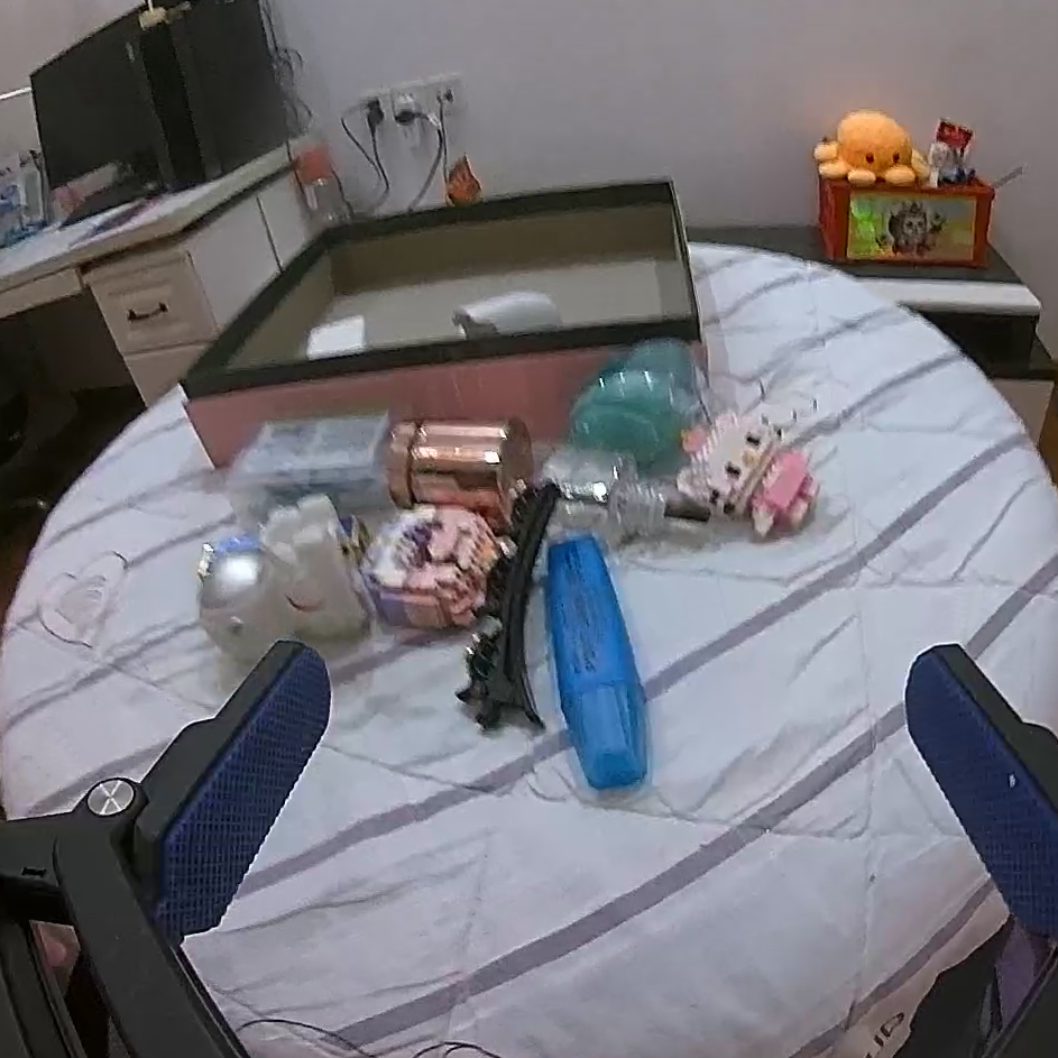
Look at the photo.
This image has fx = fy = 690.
Which way should the orange plush octopus slide to reach the farther side edge of the photo, right or left? -> left
If each were laid down on its own shelf, which would need the shorter shelf, the blue case at (591, 650) or the orange plush octopus? -> the blue case
Which would need the larger protective sleeve, the blue case at (591, 650) or the orange plush octopus? -> the orange plush octopus
